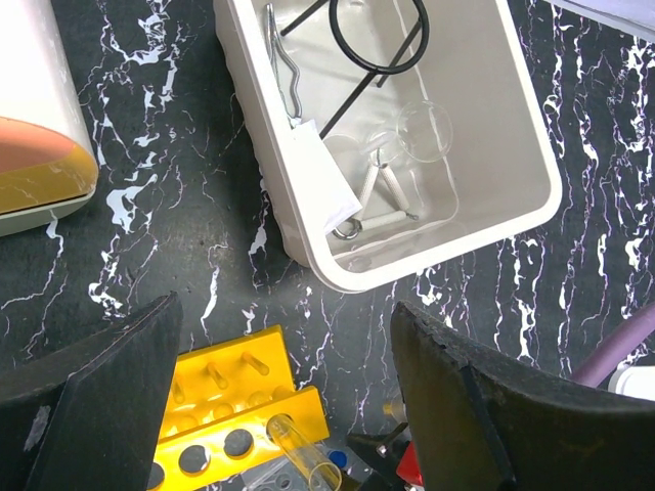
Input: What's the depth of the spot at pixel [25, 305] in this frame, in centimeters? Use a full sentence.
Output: Measured from the camera, the spot at pixel [25, 305] is 34.0 cm away.
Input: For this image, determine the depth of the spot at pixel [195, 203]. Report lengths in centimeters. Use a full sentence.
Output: In this image, the depth of the spot at pixel [195, 203] is roughly 39.7 cm.
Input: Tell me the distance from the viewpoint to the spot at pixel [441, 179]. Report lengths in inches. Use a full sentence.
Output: From the viewpoint of this photo, the spot at pixel [441, 179] is 17.8 in away.
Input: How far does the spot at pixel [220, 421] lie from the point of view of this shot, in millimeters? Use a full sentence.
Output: The spot at pixel [220, 421] has a depth from the camera of 305 mm.
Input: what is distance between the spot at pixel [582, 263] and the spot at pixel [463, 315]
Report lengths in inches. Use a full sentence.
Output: The direct distance between the spot at pixel [582, 263] and the spot at pixel [463, 315] works out to 7.2 in.
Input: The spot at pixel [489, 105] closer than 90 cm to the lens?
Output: yes
